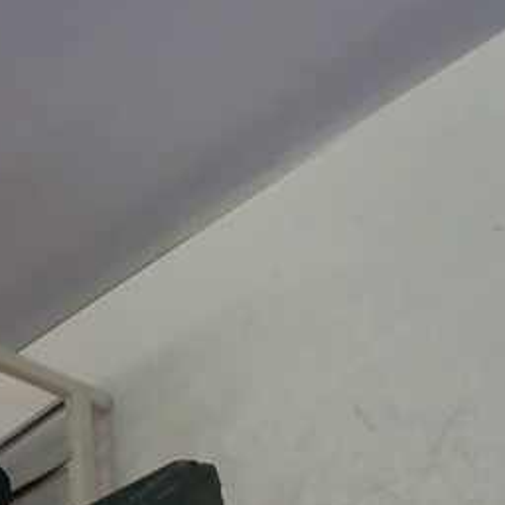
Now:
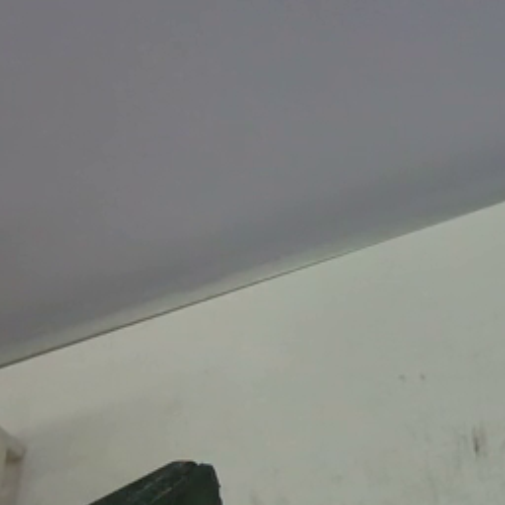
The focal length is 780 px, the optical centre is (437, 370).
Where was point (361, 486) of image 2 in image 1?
[476, 370]
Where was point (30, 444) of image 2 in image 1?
[115, 392]
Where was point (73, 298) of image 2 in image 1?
[122, 224]
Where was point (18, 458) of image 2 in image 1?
[106, 410]
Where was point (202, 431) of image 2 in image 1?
[284, 341]
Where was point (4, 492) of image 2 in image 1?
[100, 448]
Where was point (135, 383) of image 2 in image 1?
[205, 303]
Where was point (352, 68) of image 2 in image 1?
out of view
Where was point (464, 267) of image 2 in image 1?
out of view
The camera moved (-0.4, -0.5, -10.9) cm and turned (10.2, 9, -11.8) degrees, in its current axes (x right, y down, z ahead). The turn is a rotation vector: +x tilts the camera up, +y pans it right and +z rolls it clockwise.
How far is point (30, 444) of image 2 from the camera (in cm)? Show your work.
Match in image 1: (115, 392)
Lens distortion: small
With the camera's turn undone = (115, 392) rotated by (-10.2, -9, 11.8) degrees = (-57, 453)
Parallax in x = -57 - 30 = -87 px
Pixels from centre = -57 - 437 = -494 px
Depth = (focal length · move right - pixels from centre · move ahead) / parallax = (780 · (-0.4) - (-494) · (-10.9)) / (-87) = (-312 - 5384.6) / (-87) = -5696.6 / (-87) = 65.5 cm
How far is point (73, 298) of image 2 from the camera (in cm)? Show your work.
Match in image 1: (122, 224)
Lens distortion: small
With the camera's turn undone = (122, 224) rotated by (-10.2, -9, 11.8) degrees = (5, 281)
Parallax in x = 5 - 73 = -68 px
Pixels from centre = 5 - 437 = -432 px
Depth = (focal length · move right - pixels from centre · move ahead) / parallax = (780 · (-0.4) - (-432) · (-10.9)) / (-68) = (-312 - 4708.8) / (-68) = -5020.8 / (-68) = 73.8 cm
